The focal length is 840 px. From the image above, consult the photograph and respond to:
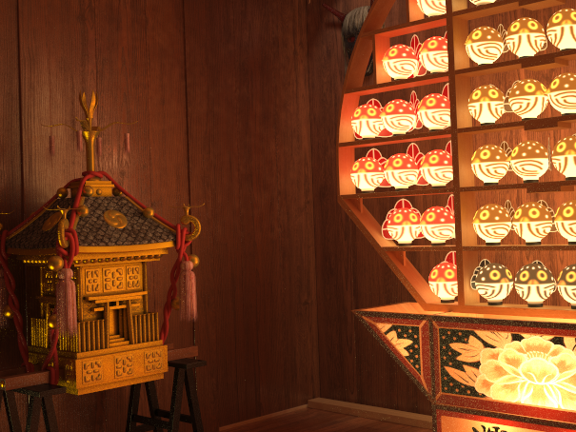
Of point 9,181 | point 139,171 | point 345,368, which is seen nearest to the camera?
point 9,181

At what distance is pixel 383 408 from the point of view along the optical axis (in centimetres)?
416

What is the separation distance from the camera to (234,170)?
4.18m

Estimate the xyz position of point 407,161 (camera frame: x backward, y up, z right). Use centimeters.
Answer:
(-331, 22, 47)

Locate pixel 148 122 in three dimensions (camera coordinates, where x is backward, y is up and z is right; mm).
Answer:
(-3853, 424, -623)

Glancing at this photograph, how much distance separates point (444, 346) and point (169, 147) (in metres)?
1.63

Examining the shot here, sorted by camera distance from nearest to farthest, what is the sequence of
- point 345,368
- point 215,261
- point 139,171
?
1. point 139,171
2. point 215,261
3. point 345,368

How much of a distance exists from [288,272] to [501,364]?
1.74 m

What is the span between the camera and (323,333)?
4519 millimetres

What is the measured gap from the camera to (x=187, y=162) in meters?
3.99

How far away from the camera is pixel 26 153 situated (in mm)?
3444

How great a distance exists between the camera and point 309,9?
4535 mm

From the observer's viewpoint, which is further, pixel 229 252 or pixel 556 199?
pixel 229 252

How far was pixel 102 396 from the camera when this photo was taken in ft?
12.0

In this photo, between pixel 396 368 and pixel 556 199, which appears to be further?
pixel 396 368

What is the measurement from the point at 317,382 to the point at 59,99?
2012mm

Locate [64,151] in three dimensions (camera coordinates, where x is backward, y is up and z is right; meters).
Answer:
(-3.57, 0.27, -0.92)

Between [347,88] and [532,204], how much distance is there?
100 centimetres

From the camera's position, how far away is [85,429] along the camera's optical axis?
360cm

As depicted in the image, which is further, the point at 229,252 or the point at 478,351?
the point at 229,252

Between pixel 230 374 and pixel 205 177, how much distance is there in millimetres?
961

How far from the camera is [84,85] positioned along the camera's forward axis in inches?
143

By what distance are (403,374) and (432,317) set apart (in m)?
1.15
